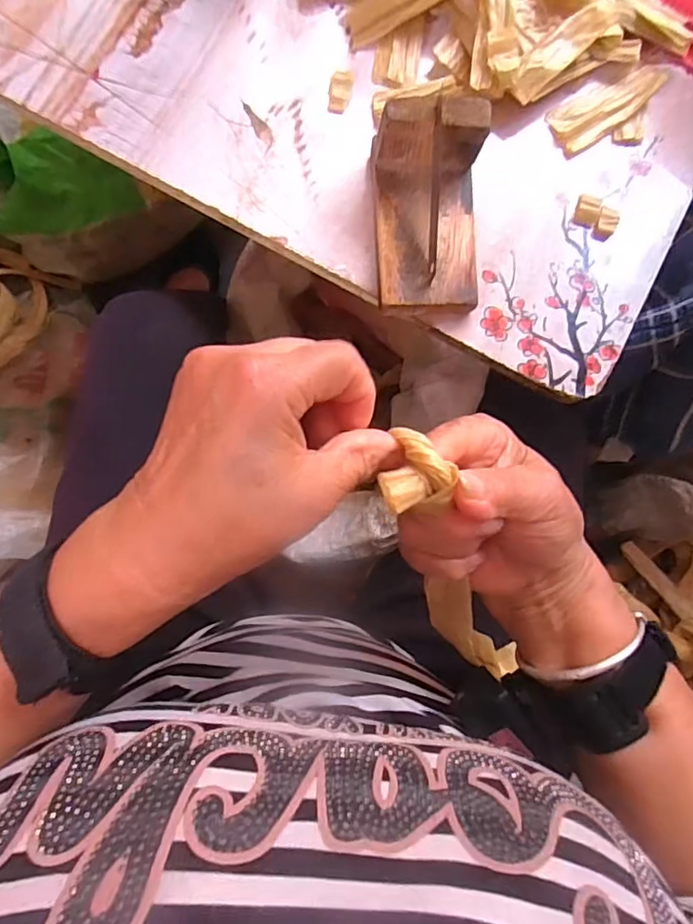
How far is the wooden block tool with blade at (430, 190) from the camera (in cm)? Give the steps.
Opposite edges: (434, 94), (418, 311)
True size ≈ 12.9 cm
Size in pixels = √((434 − 418)² + (311 − 94)²) = 218 px
Focal length ≈ 550 px
Distance from the camera = focal length × true size / size in pixels = 550 × 12.9 / 218 = 32.5 cm
